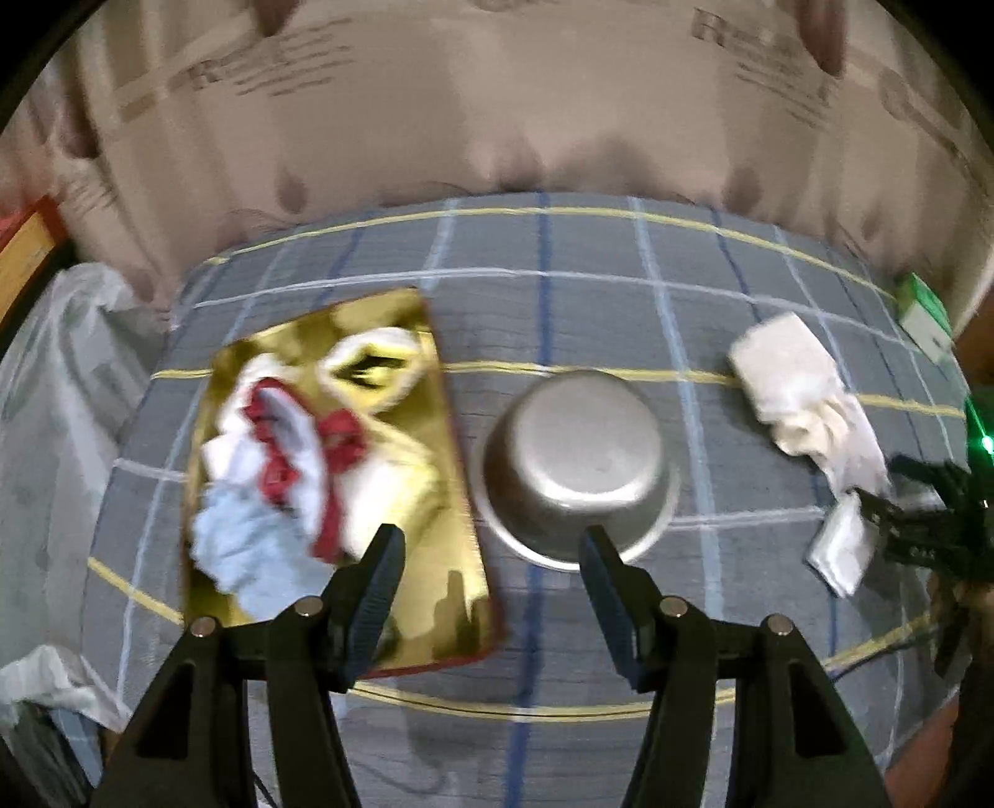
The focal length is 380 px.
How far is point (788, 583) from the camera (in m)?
0.171
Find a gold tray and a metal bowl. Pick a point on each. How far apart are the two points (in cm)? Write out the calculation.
Gold tray: at (446, 618), depth ~ 18.4 cm
Metal bowl: at (574, 455), depth ~ 18.7 cm
Offset across the image ~ 10.9 cm
Depth offset = 18.7 - 18.4 = 0.3 cm
Total distance = sqrt(offset across the image**2 + depth offset**2) = sqrt(10.9**2 + 0.3**2) = 10.9 cm
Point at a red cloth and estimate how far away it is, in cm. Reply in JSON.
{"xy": [340, 430], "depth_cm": 19.8}
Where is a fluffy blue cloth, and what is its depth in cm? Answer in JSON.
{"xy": [250, 545], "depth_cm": 15.1}
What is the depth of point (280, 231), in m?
0.418
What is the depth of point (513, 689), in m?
0.163
